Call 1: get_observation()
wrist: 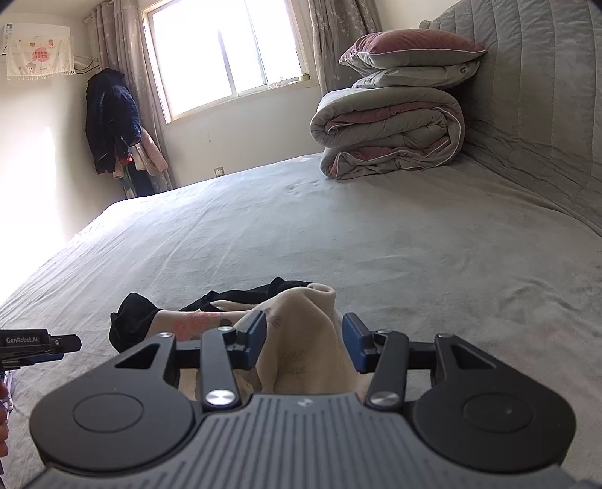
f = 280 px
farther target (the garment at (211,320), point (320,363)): The garment at (211,320)
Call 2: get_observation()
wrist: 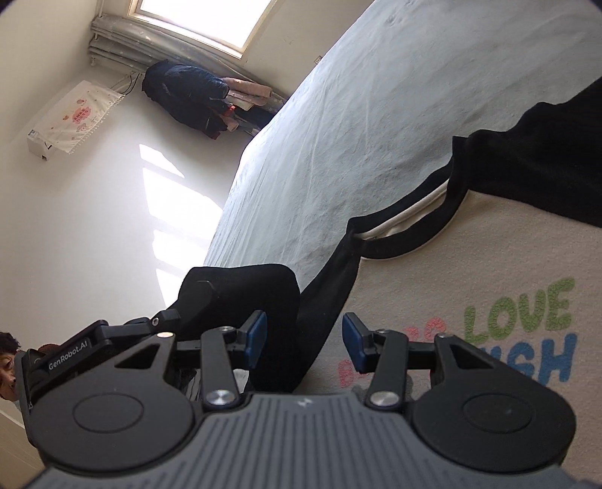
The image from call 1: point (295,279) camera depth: 17.6 in
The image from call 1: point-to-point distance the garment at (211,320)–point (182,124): 97.7 in
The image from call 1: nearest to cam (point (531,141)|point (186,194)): Point (531,141)
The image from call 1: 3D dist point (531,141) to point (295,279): 26.7 in
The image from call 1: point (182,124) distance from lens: 87.9 in
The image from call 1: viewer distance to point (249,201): 35.0 in
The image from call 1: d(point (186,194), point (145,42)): 77.5 in
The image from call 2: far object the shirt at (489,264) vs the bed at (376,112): The bed
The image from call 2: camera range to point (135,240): 70.1 in
